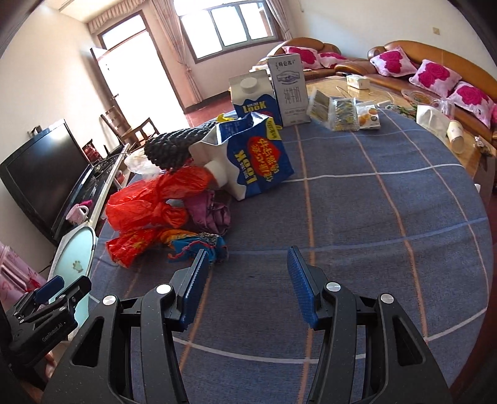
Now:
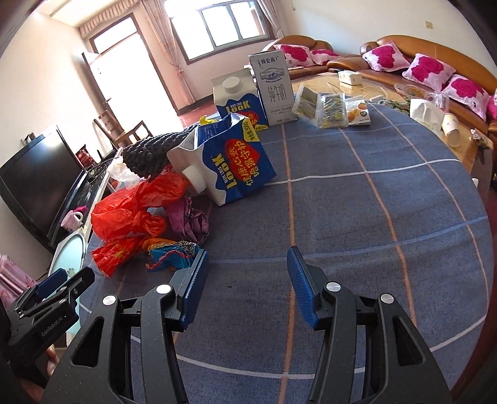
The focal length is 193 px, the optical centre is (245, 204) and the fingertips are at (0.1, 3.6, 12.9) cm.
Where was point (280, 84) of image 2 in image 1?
[296, 86]
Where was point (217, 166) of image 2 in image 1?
[239, 162]
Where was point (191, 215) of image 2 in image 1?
[214, 208]
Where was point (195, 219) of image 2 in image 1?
[218, 212]
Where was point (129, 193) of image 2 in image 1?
[147, 185]
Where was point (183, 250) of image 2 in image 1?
[206, 241]
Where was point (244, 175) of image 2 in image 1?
[265, 171]
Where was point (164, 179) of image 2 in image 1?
[187, 172]
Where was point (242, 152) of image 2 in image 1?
[264, 149]
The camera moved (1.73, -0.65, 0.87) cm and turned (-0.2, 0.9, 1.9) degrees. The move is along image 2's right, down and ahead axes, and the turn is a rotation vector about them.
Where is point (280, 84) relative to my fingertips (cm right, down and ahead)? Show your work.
Same point in image 1: (296, 86)
Lens distortion: too large to triangulate
Depth ≈ 26.2 cm
Right of the camera ≈ 5.6 cm
Down from the camera ≈ -19.2 cm
From the fingertips = (right, down, depth) - fingertips = (5.6, -19.2, 26.2) - (0.1, 3.6, 12.9) = (5.5, -22.8, 13.3) cm
Is that point where the fingertips would close? no
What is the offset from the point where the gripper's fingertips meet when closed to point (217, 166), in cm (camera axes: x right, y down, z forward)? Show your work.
Same point in image 1: (239, 162)
Lens distortion: small
With the camera's turn undone = (239, 162) rotated by (0.2, -0.9, -1.9) degrees = (235, 162)
Shift in x = 235 - 217 = 18 px
Pixels from centre = 235 - 245 = -10 px
Depth = (focal length * move right - pixels from centre * move ahead) / shift = (193 * 1.73 - (-10) * 0.87) / 18 = (333.89 - (-8.7)) / 18 = 342.59 / 18 = 19.0 cm
Right of the camera = (x - centre x) * depth / focal length = (217 - 245) * 19.0 / 193 = -2.8 cm
Down from the camera = (y - centre y) * depth / focal length = (166 - 204) * 19.0 / 193 = -3.7 cm
From the fingertips = (right, down, depth) - fingertips = (-2.8, -3.7, 19.0) - (0.1, 3.6, 12.9) = (-2.9, -7.3, 6.1) cm
Is that point where the fingertips would close? no
